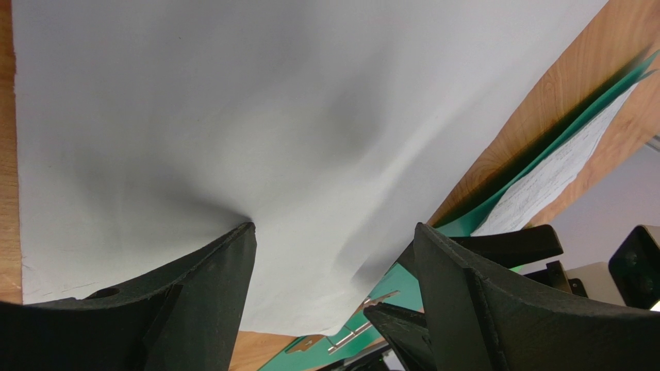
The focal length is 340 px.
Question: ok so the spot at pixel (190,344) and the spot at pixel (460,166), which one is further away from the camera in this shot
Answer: the spot at pixel (460,166)

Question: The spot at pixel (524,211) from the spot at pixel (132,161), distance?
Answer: around 16.9 in

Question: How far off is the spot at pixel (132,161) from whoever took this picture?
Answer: around 3.8 in

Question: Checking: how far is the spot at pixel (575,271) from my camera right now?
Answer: around 8.8 in

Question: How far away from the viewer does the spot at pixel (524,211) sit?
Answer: around 16.1 in

